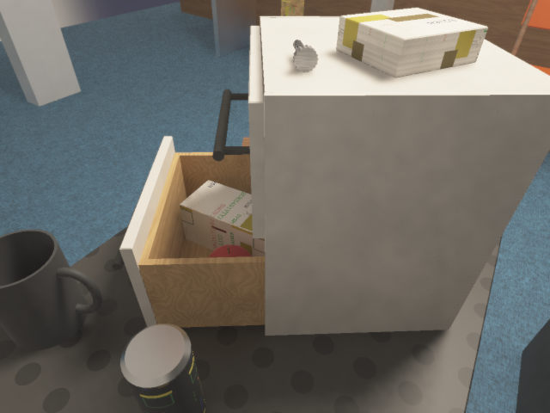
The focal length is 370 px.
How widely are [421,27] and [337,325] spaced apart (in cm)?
32.1

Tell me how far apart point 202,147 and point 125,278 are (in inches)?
70.31

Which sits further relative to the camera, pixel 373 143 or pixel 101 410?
pixel 101 410

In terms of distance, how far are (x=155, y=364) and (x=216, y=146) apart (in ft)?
0.619

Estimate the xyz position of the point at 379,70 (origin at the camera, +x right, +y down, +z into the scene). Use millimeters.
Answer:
(85, -110, 296)

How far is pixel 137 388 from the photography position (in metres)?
0.267

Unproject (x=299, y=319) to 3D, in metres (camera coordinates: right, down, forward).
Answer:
(0.028, 0.131, 0.423)

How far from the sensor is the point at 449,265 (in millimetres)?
374

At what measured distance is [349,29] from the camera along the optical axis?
0.314 metres

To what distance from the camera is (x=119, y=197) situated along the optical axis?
1.824 m

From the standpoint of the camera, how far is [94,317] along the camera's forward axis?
45.7 centimetres

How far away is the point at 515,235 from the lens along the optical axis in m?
1.652

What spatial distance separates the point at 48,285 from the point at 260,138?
284 millimetres

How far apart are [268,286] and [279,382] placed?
0.357 ft

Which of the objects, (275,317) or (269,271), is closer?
(269,271)

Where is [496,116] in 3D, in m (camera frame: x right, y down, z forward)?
(0.164, -0.066, 0.270)

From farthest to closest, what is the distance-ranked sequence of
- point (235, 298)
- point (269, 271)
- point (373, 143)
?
point (235, 298) → point (269, 271) → point (373, 143)

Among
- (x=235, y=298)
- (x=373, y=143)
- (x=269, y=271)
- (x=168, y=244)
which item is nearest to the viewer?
(x=373, y=143)

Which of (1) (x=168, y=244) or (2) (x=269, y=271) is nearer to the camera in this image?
(2) (x=269, y=271)

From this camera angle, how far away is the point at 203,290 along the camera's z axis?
15.69 inches

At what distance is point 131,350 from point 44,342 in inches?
8.20

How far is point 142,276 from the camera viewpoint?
380mm

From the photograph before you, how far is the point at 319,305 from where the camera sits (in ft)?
1.337
